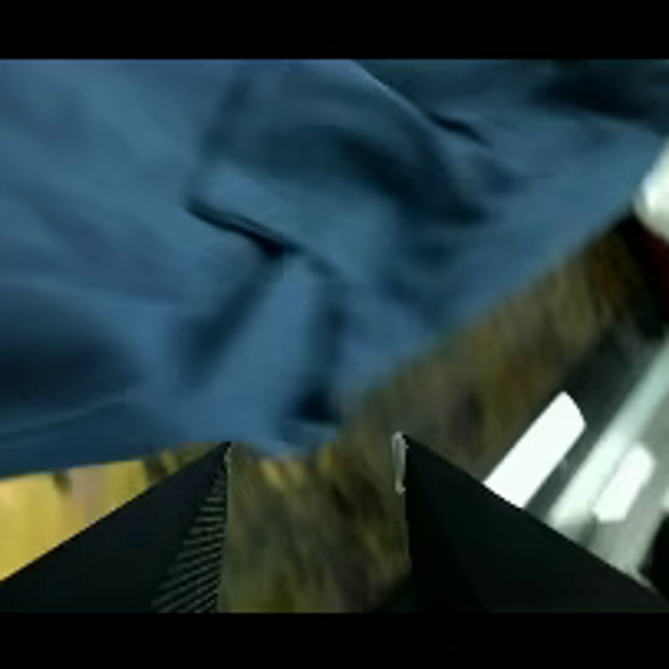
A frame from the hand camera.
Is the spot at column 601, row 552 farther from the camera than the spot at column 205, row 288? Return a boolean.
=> True
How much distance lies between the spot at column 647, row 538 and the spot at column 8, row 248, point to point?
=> About 634 millimeters.
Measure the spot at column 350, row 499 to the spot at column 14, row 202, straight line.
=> About 273 millimeters.
